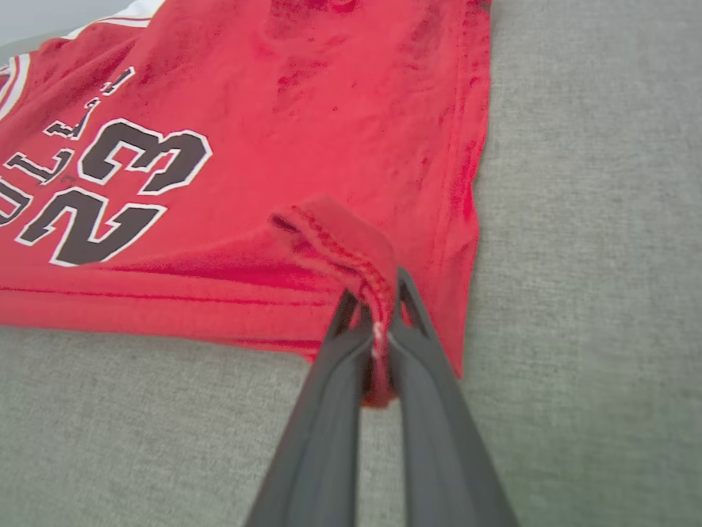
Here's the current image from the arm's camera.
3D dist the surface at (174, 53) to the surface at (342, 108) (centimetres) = 12.8
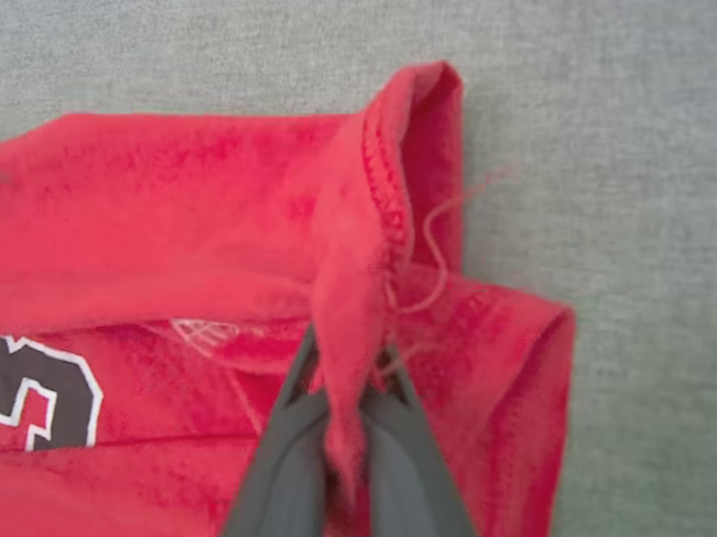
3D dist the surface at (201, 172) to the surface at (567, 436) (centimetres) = 12.5
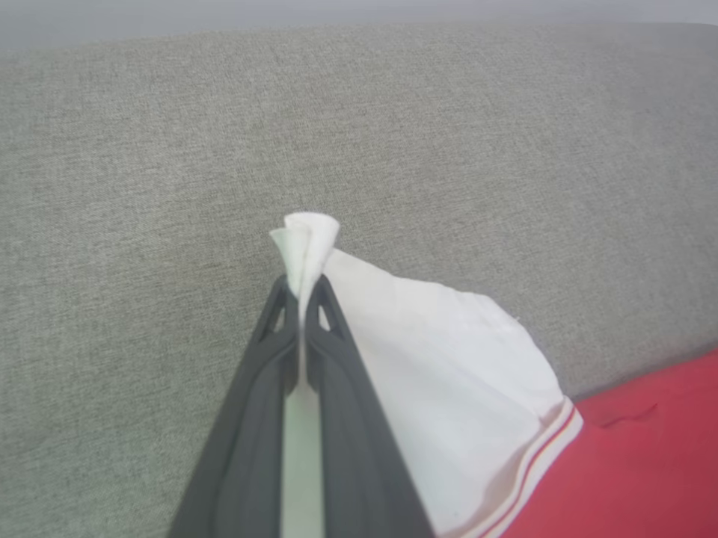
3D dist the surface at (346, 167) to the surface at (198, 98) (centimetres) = 9.2
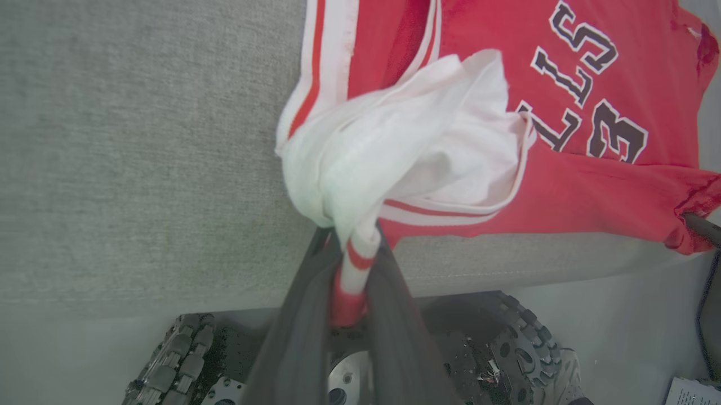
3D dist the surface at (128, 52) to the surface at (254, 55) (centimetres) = 4.5
